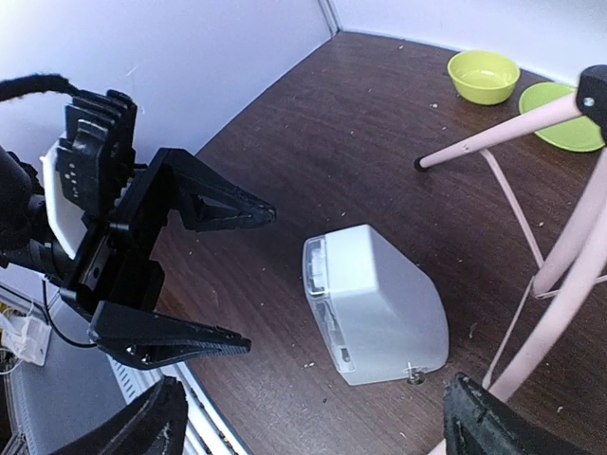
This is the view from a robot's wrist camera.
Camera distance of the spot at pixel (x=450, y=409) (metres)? 0.08
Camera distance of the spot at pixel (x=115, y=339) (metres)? 0.13
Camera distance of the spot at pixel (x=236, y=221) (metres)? 0.22
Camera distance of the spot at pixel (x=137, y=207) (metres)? 0.16
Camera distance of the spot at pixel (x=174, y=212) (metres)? 0.55
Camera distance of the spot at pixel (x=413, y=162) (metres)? 0.42
